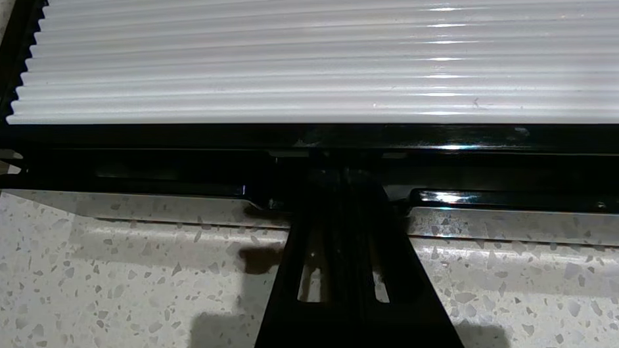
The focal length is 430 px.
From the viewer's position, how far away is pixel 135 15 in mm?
130

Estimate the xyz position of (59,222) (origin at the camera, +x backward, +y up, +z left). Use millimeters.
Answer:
(-187, -22, 112)

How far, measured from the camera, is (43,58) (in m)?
0.130

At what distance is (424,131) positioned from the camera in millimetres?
101

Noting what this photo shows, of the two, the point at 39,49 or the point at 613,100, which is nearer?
the point at 613,100

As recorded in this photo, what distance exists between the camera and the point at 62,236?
184mm

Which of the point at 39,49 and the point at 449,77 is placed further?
the point at 39,49

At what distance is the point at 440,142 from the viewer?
0.327 ft

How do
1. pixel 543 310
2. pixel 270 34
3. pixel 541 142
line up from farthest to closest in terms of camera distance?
pixel 543 310 > pixel 270 34 > pixel 541 142

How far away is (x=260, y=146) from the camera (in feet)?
0.352

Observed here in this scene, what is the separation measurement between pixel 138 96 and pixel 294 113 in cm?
4.5

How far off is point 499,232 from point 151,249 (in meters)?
0.133

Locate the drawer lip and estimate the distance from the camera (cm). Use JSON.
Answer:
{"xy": [145, 185], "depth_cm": 12.6}

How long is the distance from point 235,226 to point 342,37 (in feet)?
0.286

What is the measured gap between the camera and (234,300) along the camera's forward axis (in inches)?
6.41

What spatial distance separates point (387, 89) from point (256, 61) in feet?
0.119

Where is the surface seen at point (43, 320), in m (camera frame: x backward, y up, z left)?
(-0.172, -0.061, 0.111)

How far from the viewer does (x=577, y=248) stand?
15.1 centimetres
